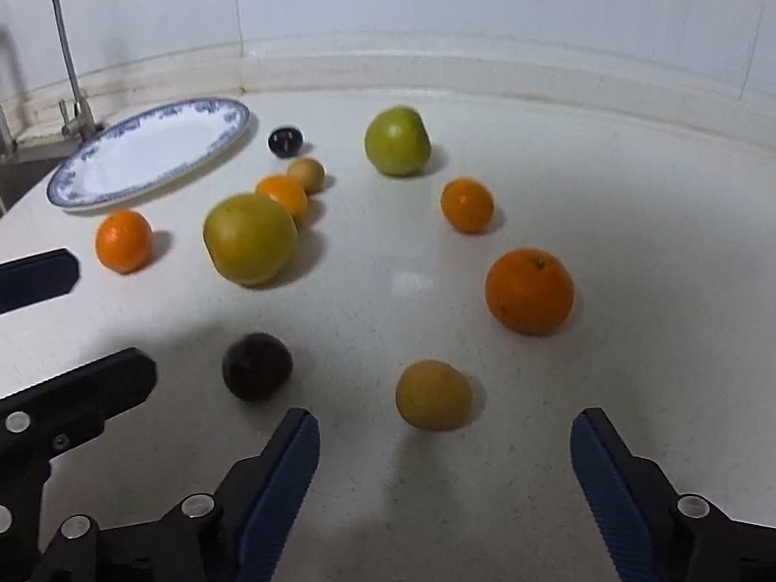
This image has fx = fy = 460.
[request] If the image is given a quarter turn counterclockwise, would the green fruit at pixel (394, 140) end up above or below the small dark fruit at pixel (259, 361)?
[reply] above
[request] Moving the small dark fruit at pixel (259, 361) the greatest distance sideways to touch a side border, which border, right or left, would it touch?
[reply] right
